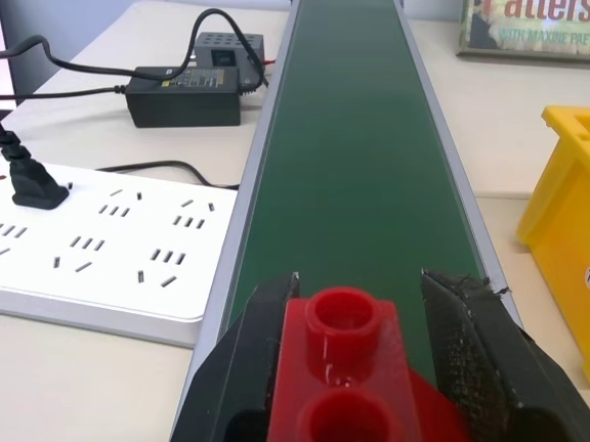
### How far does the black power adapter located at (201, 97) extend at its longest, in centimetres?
9.1cm

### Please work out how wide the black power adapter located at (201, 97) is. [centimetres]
4.5cm

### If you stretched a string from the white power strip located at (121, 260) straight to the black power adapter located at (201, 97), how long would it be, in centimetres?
18.8cm

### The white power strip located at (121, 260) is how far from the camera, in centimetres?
19.6cm

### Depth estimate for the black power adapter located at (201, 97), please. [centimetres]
33.2cm

